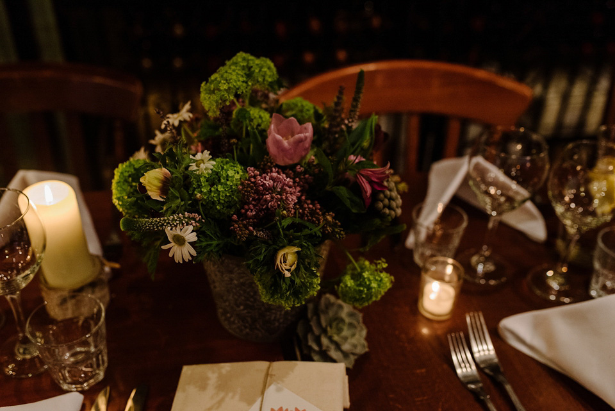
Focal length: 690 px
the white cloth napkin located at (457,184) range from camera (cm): 93.5
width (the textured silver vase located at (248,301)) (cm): 13.7
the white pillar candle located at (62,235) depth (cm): 73.5
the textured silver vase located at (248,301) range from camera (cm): 70.3
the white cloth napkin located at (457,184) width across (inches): 5.6
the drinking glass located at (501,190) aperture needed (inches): 3.0
